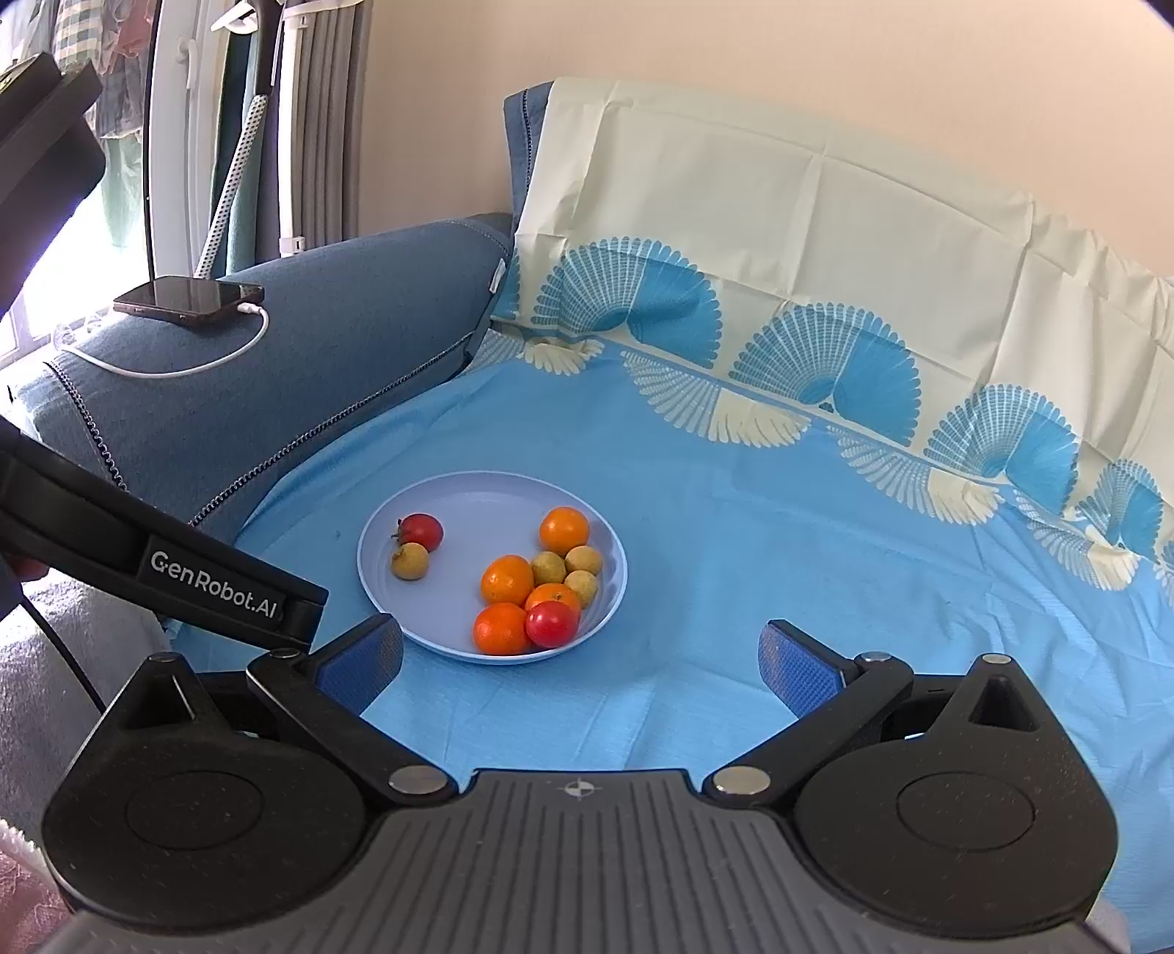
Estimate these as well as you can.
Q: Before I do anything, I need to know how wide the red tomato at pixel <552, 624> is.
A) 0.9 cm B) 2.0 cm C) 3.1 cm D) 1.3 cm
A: C)
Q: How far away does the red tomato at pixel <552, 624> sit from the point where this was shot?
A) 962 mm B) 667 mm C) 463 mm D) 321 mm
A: D)
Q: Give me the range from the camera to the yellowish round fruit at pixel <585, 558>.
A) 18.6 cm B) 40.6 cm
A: B)
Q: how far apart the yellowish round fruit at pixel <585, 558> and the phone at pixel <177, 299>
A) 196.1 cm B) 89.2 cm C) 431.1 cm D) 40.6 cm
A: D)
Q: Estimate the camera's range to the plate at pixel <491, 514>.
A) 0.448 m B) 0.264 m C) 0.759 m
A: A)
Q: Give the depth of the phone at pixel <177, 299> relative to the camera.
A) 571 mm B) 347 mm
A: B)
